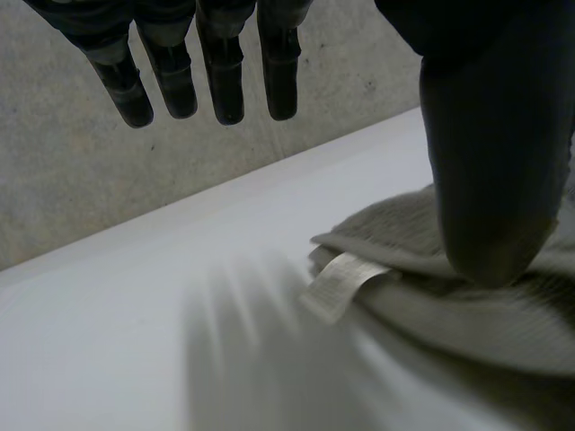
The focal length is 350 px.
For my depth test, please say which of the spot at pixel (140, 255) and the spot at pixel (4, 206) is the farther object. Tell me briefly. The spot at pixel (4, 206), I'd say.
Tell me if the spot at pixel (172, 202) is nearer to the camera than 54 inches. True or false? true
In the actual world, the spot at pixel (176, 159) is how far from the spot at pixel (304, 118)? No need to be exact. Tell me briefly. 10 inches or so.
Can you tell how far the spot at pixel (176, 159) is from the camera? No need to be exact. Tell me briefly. Close to 24 inches.
